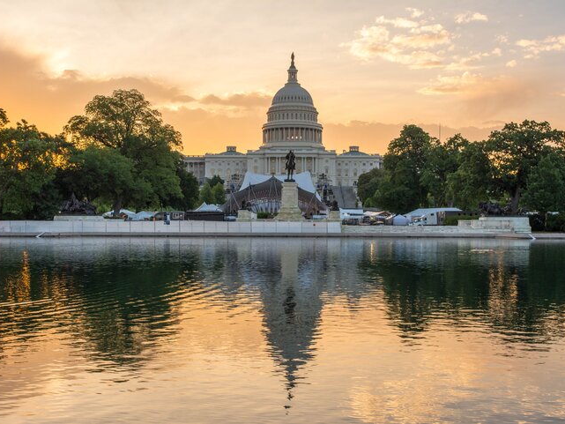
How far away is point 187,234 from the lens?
6654cm

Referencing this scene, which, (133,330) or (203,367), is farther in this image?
(133,330)

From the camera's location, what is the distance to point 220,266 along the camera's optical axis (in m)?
35.4

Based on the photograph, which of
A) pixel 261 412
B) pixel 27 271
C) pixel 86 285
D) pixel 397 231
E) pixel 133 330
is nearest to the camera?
pixel 261 412

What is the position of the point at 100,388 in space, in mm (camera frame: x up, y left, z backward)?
(-3102, 3194, -13167)

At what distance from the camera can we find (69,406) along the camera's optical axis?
477 inches

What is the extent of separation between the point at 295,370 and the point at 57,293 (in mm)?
13099

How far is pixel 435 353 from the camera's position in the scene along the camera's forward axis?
16.1m

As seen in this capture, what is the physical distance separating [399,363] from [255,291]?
1137cm

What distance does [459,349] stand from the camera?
16.6 m

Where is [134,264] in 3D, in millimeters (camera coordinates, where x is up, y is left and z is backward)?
(-2534, 7213, -36492)

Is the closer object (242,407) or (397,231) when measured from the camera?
(242,407)

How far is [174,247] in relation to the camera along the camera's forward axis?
2014 inches

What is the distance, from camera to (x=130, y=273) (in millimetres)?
31569

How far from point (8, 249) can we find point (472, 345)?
127ft

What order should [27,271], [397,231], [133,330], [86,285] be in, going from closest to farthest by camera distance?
[133,330] < [86,285] < [27,271] < [397,231]

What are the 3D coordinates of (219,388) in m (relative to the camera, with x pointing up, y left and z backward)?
(-3.13, 1.13, -13.32)

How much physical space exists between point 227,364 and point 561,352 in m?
7.28

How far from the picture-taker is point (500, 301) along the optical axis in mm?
23903

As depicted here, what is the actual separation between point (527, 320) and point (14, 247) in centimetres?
3916

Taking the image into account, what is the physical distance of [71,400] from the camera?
12.4 m

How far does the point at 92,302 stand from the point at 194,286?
16.7 feet

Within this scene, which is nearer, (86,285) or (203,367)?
(203,367)
